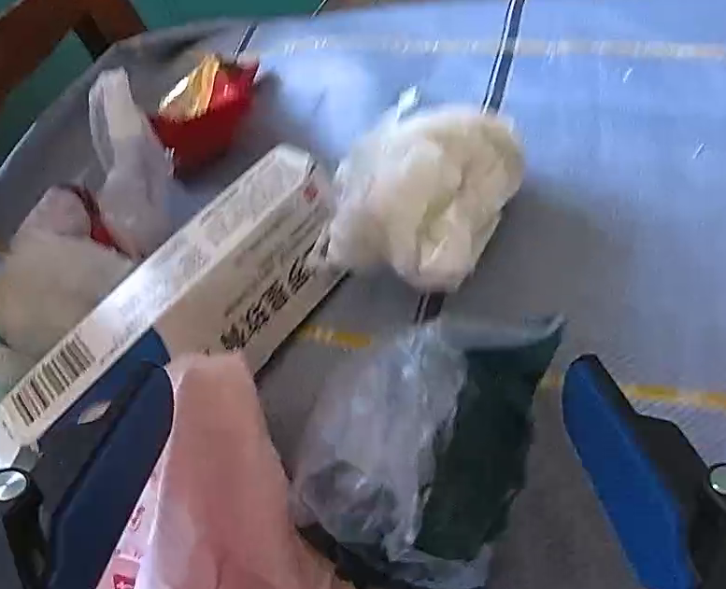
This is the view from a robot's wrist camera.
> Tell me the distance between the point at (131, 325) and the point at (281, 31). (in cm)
22.1 centimeters
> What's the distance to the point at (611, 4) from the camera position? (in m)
0.242 meters
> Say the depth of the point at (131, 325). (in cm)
16.7 centimeters
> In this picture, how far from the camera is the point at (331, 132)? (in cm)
25.3 centimeters
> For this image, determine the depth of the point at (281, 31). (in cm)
31.3 centimeters
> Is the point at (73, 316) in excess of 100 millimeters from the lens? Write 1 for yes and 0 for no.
1
